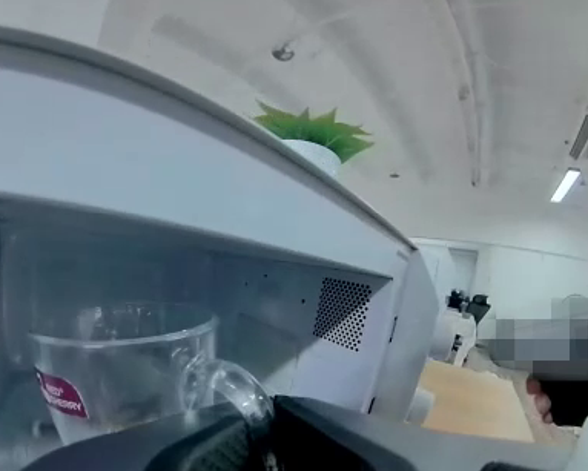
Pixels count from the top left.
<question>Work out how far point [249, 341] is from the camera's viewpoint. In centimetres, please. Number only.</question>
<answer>26.6</answer>
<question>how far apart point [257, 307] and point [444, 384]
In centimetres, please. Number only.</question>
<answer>56.5</answer>
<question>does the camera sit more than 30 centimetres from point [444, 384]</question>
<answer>Yes</answer>
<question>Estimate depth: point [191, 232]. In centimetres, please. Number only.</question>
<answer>6.0</answer>
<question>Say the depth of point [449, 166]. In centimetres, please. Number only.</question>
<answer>505.2</answer>
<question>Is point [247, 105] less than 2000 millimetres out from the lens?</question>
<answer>No</answer>
